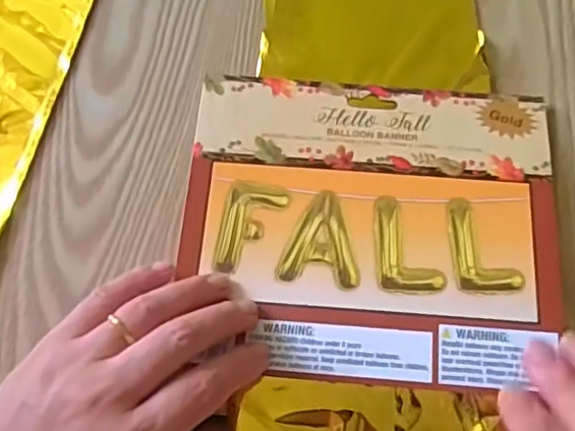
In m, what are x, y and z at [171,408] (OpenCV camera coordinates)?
(-0.046, 0.077, 0.238)

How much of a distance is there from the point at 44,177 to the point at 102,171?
0.031 meters

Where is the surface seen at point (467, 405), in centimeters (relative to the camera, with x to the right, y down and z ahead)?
(8.4, 8.9, 27.6)

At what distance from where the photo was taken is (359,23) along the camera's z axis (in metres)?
0.351

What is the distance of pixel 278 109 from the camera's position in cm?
33.2

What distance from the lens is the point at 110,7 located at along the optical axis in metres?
0.357

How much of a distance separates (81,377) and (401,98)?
0.717 feet

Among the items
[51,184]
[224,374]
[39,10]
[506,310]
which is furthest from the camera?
[39,10]

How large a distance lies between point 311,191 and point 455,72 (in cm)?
11.2

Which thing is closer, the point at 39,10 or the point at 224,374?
the point at 224,374

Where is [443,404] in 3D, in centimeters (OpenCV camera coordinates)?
(7.3, 8.8, 27.7)

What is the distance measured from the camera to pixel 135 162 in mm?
324

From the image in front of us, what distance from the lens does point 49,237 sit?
308 mm

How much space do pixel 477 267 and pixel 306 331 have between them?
0.092 metres

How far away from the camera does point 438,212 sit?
0.306 m

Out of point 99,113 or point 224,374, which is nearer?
point 224,374

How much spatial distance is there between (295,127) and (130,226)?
10.3cm

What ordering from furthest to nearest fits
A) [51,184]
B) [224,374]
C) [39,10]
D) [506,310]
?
[39,10] > [51,184] > [506,310] > [224,374]

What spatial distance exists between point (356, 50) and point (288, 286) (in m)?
0.146

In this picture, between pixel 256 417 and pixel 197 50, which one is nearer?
pixel 256 417

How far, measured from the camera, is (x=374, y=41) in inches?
13.68

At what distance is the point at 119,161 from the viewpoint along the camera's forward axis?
0.323m

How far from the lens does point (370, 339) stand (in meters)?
0.288
